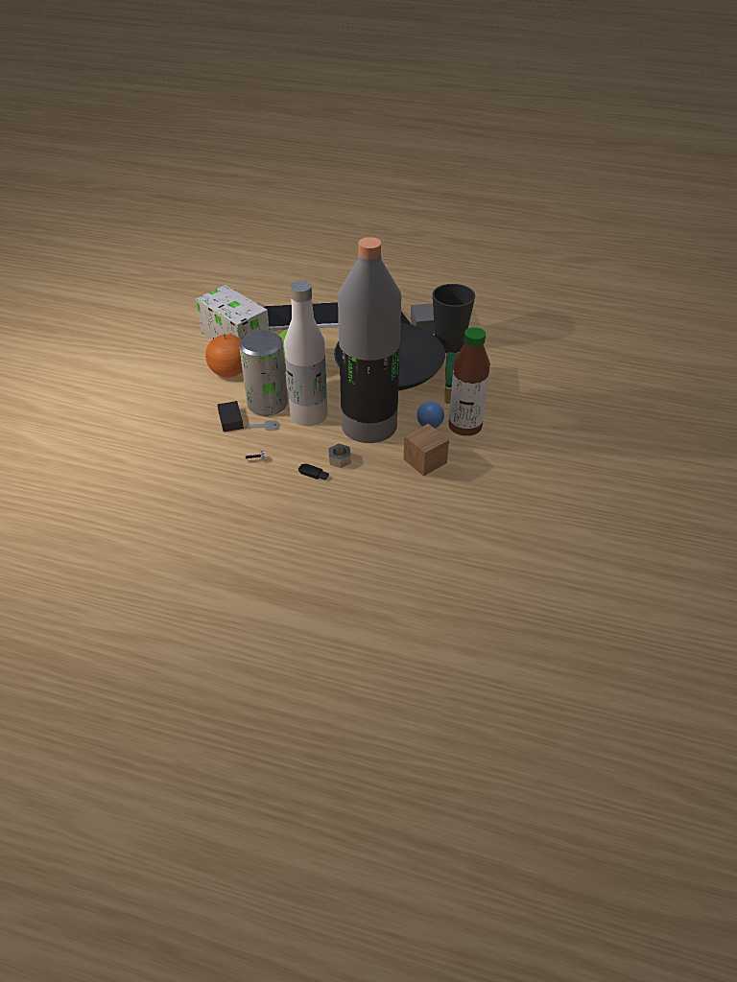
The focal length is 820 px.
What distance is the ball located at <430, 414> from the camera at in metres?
Around 1.26 meters.
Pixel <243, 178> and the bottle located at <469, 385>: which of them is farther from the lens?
My answer is pixel <243, 178>.
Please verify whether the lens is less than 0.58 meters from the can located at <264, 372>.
no
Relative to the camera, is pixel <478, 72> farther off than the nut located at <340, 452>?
yes
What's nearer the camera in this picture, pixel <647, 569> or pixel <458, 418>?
Looks like pixel <647, 569>.
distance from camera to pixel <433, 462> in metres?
The depth is 1.21 meters.
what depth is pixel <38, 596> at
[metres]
That's 1.06 meters.
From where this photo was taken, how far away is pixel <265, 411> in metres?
About 1.30 meters.
